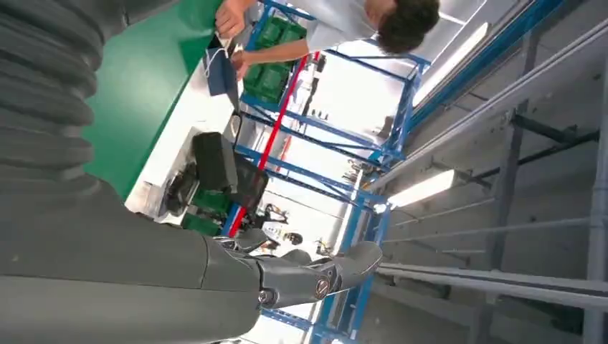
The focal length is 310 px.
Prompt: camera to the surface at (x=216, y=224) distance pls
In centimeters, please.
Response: 246.1

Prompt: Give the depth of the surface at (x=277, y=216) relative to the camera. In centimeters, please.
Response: 455.8

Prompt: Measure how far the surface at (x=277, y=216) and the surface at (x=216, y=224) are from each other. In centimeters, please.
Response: 213.2

